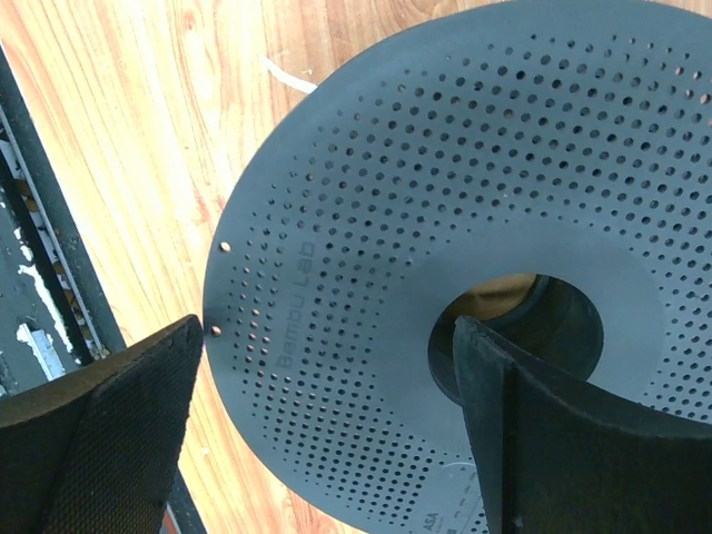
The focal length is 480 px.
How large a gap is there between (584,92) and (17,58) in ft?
0.655

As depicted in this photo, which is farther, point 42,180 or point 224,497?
point 224,497

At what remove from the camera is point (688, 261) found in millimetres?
137

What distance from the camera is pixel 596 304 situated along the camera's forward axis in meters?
0.144

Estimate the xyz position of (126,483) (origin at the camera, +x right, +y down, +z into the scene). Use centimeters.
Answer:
(-4.7, 4.4, 9.6)

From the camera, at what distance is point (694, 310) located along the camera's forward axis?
14.5 cm

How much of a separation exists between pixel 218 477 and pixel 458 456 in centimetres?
16.4

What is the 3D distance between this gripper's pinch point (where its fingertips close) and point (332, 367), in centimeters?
1.6

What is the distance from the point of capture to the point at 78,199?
0.204 m

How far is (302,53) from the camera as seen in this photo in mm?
177

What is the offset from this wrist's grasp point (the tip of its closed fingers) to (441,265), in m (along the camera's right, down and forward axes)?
(0.033, -0.019, -0.010)

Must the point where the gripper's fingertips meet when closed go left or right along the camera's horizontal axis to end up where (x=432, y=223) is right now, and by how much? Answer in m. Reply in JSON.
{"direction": "right", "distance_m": 0.029}

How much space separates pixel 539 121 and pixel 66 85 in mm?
175

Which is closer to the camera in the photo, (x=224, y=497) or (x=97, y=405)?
(x=97, y=405)

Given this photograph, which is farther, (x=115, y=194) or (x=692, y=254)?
(x=115, y=194)

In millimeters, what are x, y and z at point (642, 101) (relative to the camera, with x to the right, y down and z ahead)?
(72, -42, 120)

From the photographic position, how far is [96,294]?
22.9 centimetres

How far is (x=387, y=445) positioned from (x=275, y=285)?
0.239 ft

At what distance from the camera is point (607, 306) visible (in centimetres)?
14.4

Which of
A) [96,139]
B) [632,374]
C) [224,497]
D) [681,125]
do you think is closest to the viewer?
[681,125]

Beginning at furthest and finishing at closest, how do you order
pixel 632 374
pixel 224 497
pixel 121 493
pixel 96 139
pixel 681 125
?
pixel 224 497
pixel 96 139
pixel 632 374
pixel 681 125
pixel 121 493

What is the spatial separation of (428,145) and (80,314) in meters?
0.201

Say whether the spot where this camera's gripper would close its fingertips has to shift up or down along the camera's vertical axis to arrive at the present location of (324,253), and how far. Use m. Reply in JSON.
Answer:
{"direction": "up", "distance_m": 0.023}

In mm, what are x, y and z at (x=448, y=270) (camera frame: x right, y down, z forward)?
(27, 1, 140)

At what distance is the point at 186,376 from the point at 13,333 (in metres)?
0.162

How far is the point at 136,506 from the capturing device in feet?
0.330

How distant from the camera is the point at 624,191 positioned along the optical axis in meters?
0.128
